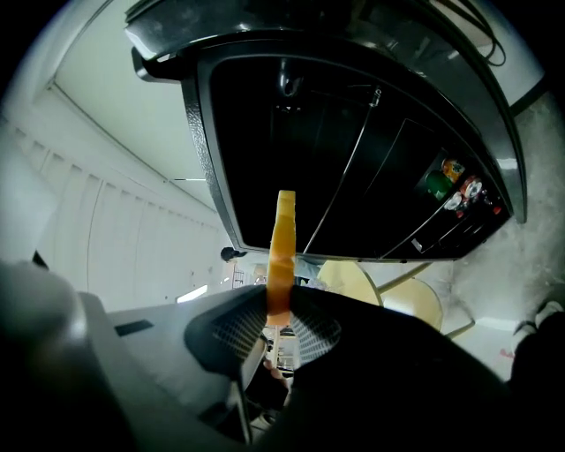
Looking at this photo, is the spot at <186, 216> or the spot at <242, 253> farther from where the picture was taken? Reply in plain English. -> When the spot at <186, 216> and the spot at <242, 253> are compared by camera distance, the farther is the spot at <186, 216>.
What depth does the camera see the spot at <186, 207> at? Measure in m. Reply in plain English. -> Seen from the camera, the spot at <186, 207> lies at a depth of 2.1 m.
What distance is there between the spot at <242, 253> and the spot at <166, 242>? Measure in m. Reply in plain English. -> Measured point to point, the spot at <242, 253> and the spot at <166, 242> are 1.7 m apart.
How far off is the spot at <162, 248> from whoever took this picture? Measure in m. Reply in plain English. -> The camera depth at the spot at <162, 248> is 1.8 m.
